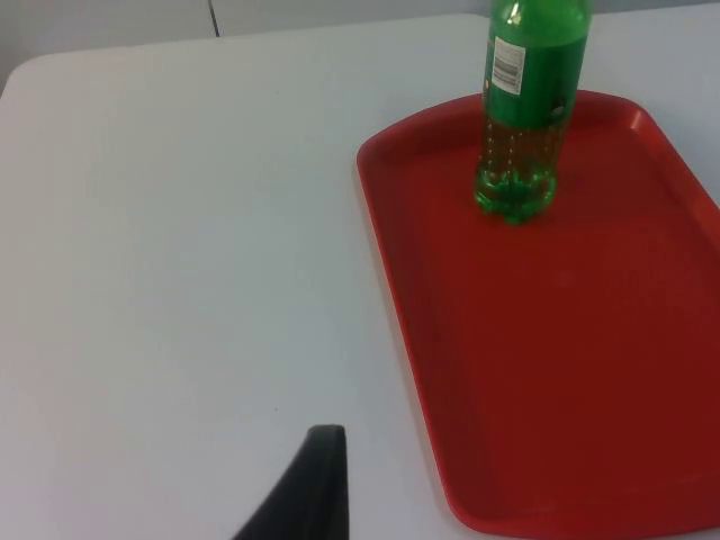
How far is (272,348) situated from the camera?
18.61 inches

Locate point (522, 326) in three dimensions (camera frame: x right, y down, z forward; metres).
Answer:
(0.109, 0.031, 0.475)

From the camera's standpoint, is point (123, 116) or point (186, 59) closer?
point (123, 116)

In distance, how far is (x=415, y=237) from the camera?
533mm

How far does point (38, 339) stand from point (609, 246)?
0.42 m

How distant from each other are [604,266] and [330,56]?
356mm

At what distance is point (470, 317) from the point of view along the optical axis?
482 millimetres

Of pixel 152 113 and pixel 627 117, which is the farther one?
pixel 152 113

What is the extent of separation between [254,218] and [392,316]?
148mm

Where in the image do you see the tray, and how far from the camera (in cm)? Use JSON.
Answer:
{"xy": [585, 372], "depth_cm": 45.0}

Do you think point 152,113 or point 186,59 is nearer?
point 152,113

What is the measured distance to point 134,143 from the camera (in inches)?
24.46

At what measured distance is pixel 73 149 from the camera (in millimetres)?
619

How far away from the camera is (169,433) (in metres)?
0.43

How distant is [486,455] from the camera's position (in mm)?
416

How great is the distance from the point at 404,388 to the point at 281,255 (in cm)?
14.9

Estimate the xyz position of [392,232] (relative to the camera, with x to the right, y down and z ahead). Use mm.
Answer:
(22, -39, 537)

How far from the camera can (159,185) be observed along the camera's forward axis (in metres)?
0.58
